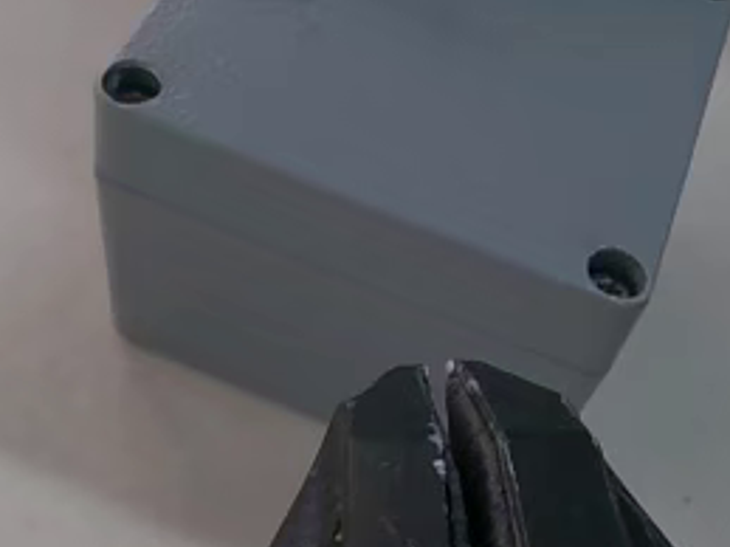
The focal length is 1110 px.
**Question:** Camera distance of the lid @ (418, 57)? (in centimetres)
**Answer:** 15.2 centimetres.

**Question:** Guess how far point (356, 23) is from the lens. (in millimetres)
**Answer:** 155 millimetres.

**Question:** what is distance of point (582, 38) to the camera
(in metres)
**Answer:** 0.160 metres.

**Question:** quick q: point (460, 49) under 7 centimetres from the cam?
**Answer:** Nope.

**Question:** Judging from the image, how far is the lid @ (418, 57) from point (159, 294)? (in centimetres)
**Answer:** 5.2 centimetres.

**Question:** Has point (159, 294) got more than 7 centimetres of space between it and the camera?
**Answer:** Yep.

